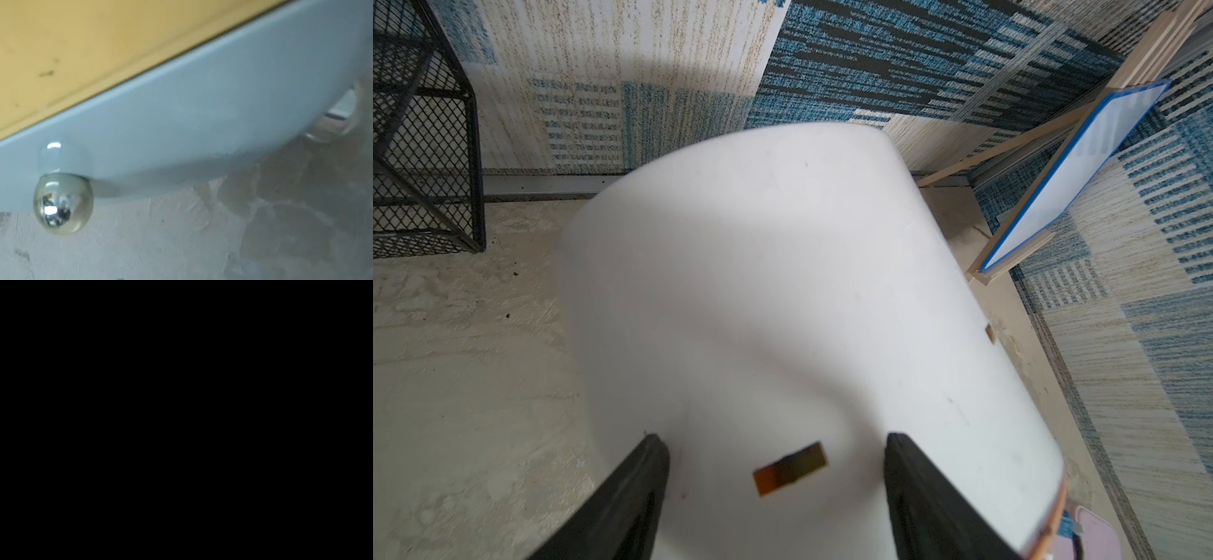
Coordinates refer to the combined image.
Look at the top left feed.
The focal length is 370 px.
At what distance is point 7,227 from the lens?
0.244 meters

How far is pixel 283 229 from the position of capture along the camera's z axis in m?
0.160

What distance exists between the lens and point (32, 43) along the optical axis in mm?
54

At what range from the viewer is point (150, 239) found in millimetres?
186

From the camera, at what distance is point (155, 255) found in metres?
0.181

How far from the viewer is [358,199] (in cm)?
15.2

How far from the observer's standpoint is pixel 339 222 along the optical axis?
0.500 feet

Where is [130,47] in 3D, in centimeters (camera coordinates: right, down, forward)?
(-0.9, -1.4, 5.8)

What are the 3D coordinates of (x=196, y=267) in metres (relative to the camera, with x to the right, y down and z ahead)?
(0.002, 0.049, 0.171)

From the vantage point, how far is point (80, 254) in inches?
8.05

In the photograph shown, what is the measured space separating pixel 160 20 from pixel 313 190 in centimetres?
11.8

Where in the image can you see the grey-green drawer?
(246, 119)
